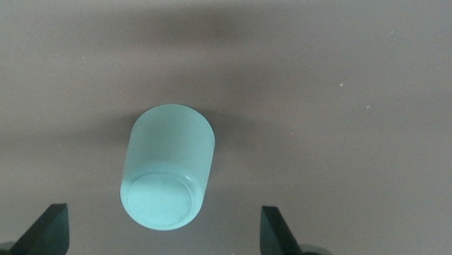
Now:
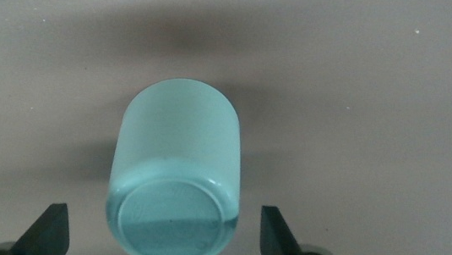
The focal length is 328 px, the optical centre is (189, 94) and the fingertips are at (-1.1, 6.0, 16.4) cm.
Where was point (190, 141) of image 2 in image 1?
[177, 151]
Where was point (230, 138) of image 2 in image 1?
[205, 151]
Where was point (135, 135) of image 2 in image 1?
[141, 144]
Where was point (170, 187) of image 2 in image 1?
[161, 179]
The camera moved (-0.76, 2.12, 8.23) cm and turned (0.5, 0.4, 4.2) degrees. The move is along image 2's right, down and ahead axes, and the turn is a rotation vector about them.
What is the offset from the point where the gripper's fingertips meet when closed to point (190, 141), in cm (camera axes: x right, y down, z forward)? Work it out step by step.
Same point in image 1: (177, 151)
Lens distortion: small
Without the rotation = (177, 151) rotated by (-0.5, -0.4, -4.2) degrees = (179, 155)
Parallax in y = 155 - 141 = 14 px
Pixels from centre = 155 - 94 = 61 px
Depth = (focal length * move down - pixels from centre * move ahead) / parallax = (328 * 2.12 - 61 * 8.23) / 14 = (695.36 - 502.03) / 14 = 193.33 / 14 = 13.8 cm
Right of the camera = (x - centre x) * depth / focal length = (190 - 189) * 13.8 / 328 = 0.0 cm
Down from the camera = (y - centre y) * depth / focal length = (141 - 94) * 13.8 / 328 = 2.0 cm
From the fingertips = (right, down, depth) - fingertips = (0.0, 2.0, 13.8) - (-1.1, 6.0, 16.4) = (1.1, -4.0, -2.6) cm
Between the fingers? no
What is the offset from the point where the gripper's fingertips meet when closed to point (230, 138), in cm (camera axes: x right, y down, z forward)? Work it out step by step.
Same point in image 1: (205, 151)
Lens distortion: small
Without the rotation = (205, 151) rotated by (-0.5, -0.4, -4.2) degrees = (207, 153)
Parallax in x = 207 - 230 = -23 px
Pixels from centre = 207 - 189 = 18 px
Depth = (focal length * move right - pixels from centre * move ahead) / parallax = (328 * (-0.76) - 18 * 8.23) / (-23) = (-249.28 - 148.14) / (-23) = -397.42 / (-23) = 17.3 cm
Right of the camera = (x - centre x) * depth / focal length = (230 - 189) * 17.3 / 328 = 2.2 cm
Down from the camera = (y - centre y) * depth / focal length = (138 - 94) * 17.3 / 328 = 2.3 cm
From the fingertips = (right, down, depth) - fingertips = (2.2, 2.3, 17.3) - (-1.1, 6.0, 16.4) = (3.3, -3.7, 0.9) cm
Between the fingers? no
